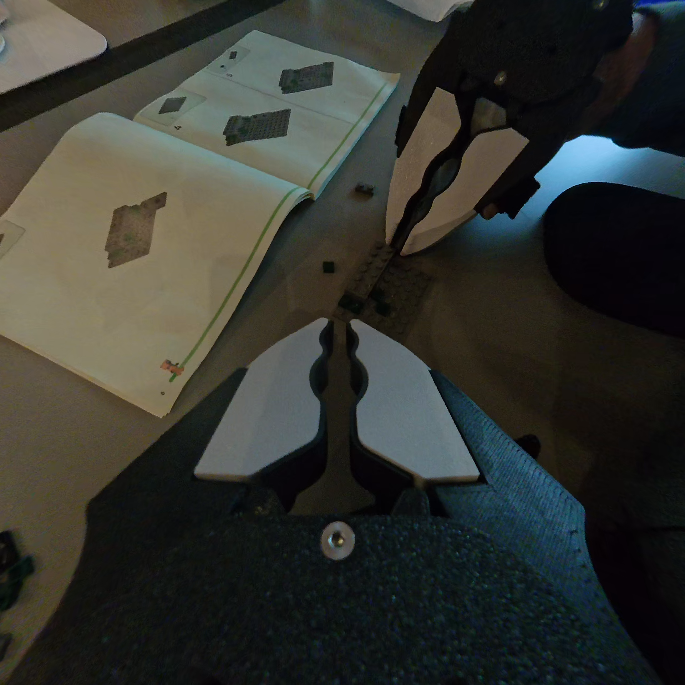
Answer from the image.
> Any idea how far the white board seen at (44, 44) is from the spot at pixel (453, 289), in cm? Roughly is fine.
46 centimetres
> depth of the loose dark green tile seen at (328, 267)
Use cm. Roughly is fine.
21 centimetres
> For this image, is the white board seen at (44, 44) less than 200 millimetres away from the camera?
No
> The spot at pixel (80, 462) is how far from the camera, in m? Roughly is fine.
0.15 metres
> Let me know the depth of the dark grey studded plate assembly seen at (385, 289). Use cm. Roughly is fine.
20 centimetres
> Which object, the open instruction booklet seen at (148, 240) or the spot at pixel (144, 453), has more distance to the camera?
The open instruction booklet seen at (148, 240)
